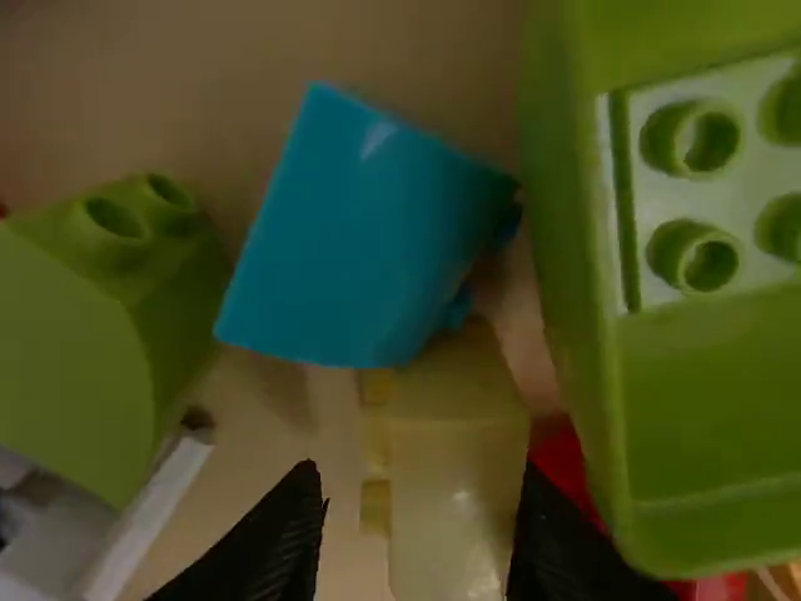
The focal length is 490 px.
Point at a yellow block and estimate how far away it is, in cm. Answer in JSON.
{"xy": [457, 463], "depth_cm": 7.1}
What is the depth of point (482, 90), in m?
0.079
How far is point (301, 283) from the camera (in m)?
0.059
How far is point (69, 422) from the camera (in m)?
0.065
